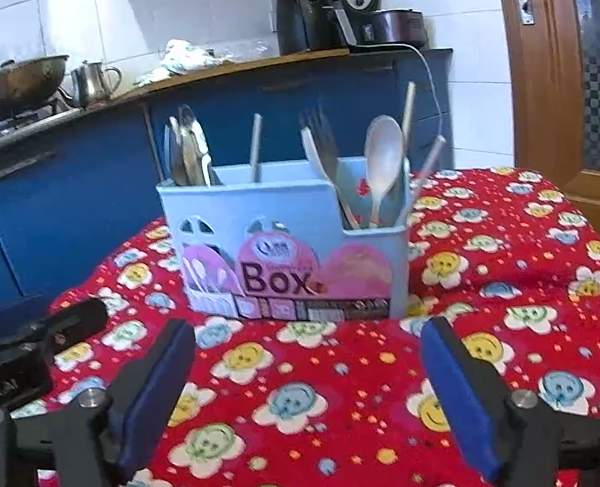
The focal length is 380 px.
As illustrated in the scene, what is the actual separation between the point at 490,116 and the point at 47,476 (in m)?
1.647

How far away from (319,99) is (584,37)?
38.88 inches

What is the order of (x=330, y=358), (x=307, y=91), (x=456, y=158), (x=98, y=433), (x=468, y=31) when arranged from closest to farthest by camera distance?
1. (x=98, y=433)
2. (x=330, y=358)
3. (x=307, y=91)
4. (x=468, y=31)
5. (x=456, y=158)

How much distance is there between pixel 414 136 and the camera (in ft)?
4.325

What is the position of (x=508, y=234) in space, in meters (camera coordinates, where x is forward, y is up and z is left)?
(0.332, 0.006, -0.205)

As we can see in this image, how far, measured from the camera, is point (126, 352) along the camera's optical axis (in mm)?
278

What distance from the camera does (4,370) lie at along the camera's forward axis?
9.4cm

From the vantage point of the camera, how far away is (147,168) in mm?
735

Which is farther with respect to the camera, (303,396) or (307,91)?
(307,91)

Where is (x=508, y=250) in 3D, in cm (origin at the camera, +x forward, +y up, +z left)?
(30.5, -0.9, -18.7)

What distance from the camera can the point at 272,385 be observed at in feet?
0.747

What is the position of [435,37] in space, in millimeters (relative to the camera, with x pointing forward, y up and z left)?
(1359, 865, -573)

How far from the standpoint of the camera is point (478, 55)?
125.7cm

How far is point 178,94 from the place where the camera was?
73.2cm

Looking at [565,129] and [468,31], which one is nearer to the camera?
[565,129]

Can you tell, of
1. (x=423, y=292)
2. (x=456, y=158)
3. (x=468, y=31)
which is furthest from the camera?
(x=456, y=158)

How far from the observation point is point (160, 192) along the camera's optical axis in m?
0.281

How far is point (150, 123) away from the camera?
71.2cm

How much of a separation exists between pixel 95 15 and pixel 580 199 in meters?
1.847

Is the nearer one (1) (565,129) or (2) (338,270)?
(2) (338,270)

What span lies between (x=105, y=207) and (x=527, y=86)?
1.417 metres

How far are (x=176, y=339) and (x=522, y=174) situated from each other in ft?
1.752

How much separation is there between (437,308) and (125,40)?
125.1 centimetres
